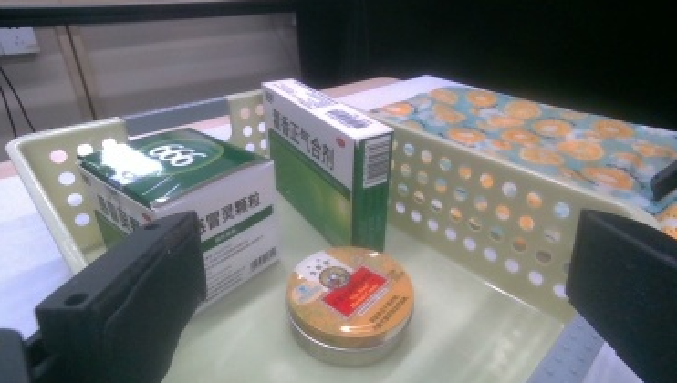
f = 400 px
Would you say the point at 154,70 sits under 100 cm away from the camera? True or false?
False
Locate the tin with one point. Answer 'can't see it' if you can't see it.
351,303
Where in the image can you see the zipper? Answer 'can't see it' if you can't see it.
can't see it
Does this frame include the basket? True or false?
True
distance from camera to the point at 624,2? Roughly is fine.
63 cm
